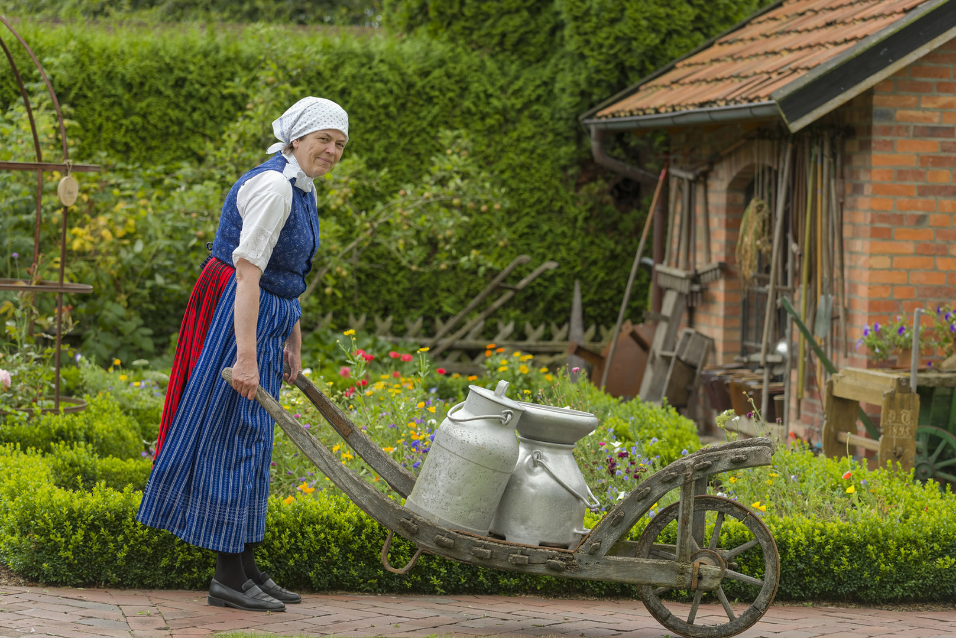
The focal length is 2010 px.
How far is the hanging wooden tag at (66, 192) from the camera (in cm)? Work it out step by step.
Edges: (70, 175), (65, 206)
Physical span ≈ 17.7 cm
Span in pixels = √((70 - 65)² + (206 - 175)²) = 31 px
Distance = focal length × physical span / span in pixels = 2010 × 17.7 / 31 = 1147.6 cm
